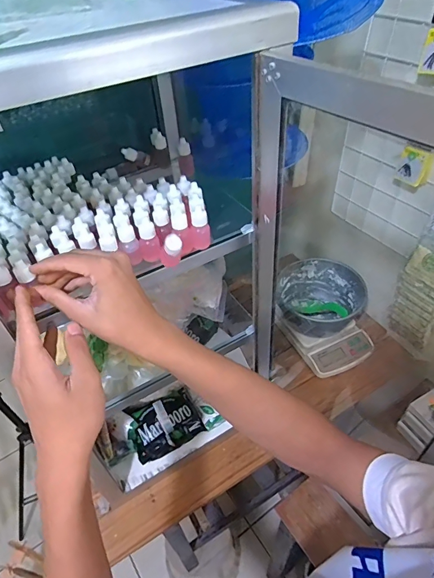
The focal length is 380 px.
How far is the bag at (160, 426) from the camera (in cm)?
72.2
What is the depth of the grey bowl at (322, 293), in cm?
88.4
